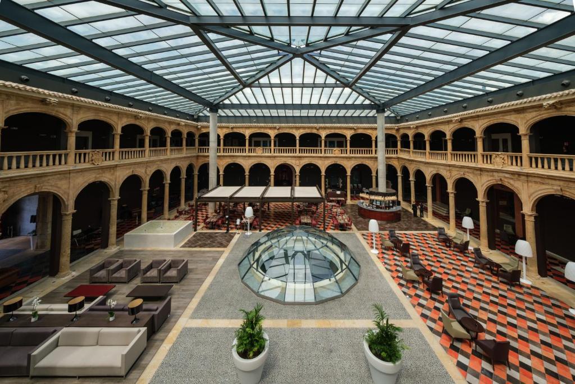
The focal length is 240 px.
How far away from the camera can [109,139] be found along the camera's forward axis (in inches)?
609

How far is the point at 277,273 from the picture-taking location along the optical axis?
10547mm

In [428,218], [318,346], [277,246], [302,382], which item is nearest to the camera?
[302,382]

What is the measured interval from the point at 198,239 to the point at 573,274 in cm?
1765

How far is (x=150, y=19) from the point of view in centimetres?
921

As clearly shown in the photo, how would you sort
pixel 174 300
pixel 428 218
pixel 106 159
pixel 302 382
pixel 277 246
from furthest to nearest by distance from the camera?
pixel 428 218
pixel 106 159
pixel 277 246
pixel 174 300
pixel 302 382

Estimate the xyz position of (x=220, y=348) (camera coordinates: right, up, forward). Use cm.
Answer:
(-193, -455, 690)

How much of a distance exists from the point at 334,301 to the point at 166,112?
21389mm

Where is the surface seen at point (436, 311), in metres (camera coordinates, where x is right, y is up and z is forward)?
(5.43, -4.37, 8.68)

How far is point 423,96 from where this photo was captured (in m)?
18.6

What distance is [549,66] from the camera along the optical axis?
34.0 feet

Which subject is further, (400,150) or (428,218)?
(400,150)

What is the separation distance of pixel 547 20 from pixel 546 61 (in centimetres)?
288

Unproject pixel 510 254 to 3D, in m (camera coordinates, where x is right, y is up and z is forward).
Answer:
(13.21, -3.69, 14.05)

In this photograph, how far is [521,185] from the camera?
11914mm

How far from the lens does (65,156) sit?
12.4 meters

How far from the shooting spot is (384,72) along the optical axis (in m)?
15.2

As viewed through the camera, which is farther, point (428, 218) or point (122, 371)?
point (428, 218)

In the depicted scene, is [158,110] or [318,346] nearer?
[318,346]

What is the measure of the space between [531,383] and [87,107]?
20.4 meters

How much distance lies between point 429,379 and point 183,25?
48.2 feet

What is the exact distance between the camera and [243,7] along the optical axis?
30.7 ft

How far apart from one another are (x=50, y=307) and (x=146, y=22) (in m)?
10.9
